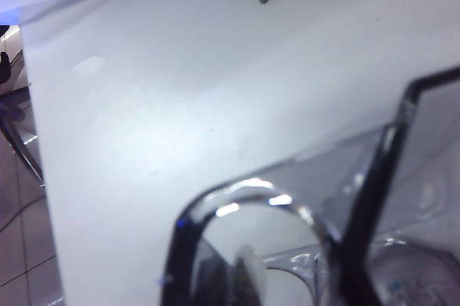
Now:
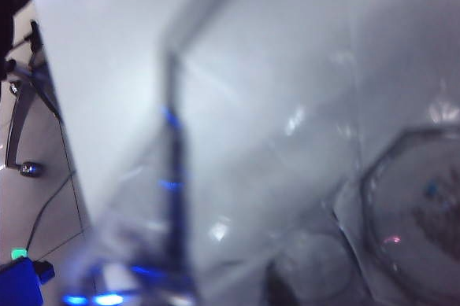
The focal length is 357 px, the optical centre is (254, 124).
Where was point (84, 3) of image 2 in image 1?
[71, 62]
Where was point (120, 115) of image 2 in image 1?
[97, 170]
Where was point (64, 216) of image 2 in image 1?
[10, 254]
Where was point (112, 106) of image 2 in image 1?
[90, 161]
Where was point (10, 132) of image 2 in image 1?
out of view
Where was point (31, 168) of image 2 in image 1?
out of view
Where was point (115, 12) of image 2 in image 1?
[100, 74]
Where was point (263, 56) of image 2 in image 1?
[231, 129]
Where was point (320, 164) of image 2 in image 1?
[274, 229]
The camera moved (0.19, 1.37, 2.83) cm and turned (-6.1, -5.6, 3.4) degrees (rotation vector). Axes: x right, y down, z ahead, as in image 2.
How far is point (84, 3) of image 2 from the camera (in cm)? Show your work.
Same point in image 1: (71, 62)
Lens distortion: small
With the camera's turn undone = (71, 62) rotated by (6.1, 5.6, -3.4) degrees = (105, 35)
Parallax in y = 35 - 3 = 32 px
Pixels from centre = 35 - 124 = -89 px
Depth = (focal length × move down - pixels from centre × move ahead) / parallax = (357 × 1.37 - (-89) × 2.83) / 32 = (489.09 - (-251.87)) / 32 = 740.96 / 32 = 23.2 cm
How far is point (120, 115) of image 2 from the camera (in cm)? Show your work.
Same point in image 1: (97, 170)
Lens distortion: small
With the camera's turn undone = (97, 170) rotated by (6.1, 5.6, -3.4) degrees = (140, 139)
Parallax in y = 139 - 115 = 24 px
Pixels from centre = 139 - 124 = 15 px
Depth = (focal length × move down - pixels from centre × move ahead) / parallax = (357 × 1.37 - 15 × 2.83) / 24 = (489.09 - 42.45) / 24 = 446.64 / 24 = 18.6 cm
